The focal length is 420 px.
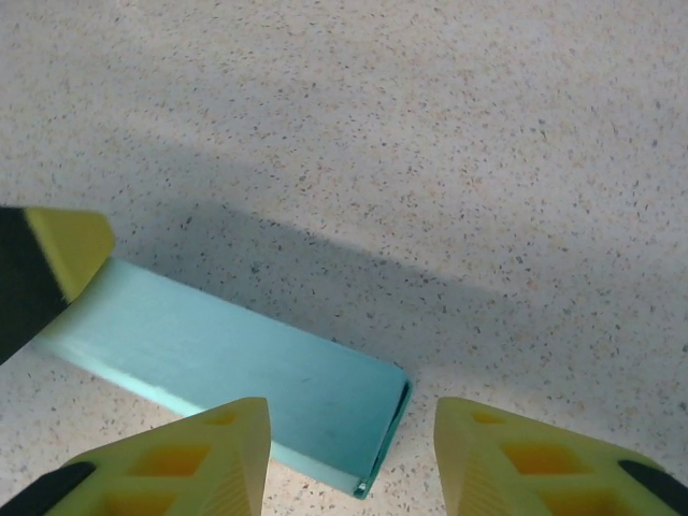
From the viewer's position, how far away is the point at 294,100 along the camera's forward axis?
32.5 cm

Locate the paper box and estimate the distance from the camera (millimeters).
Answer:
[238,356], 147 millimeters

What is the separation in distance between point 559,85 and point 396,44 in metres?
0.127

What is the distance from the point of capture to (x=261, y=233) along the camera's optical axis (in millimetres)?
286

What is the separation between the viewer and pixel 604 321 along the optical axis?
0.785 feet

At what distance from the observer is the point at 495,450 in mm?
68

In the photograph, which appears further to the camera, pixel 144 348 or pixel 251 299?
pixel 251 299

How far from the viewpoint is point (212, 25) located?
1.201 ft

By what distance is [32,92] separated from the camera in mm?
363

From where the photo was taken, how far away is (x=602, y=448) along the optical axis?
0.223 feet

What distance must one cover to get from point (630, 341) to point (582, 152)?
12.7 centimetres

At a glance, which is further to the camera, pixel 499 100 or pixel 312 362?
pixel 499 100

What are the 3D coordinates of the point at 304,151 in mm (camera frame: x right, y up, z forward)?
(-30, 81, 306)

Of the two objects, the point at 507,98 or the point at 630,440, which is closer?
the point at 630,440

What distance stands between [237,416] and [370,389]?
0.229 ft

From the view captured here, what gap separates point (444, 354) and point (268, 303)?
0.112 meters

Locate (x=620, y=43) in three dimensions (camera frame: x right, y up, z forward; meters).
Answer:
(0.203, 0.161, 0.307)

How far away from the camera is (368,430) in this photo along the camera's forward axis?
0.132 m
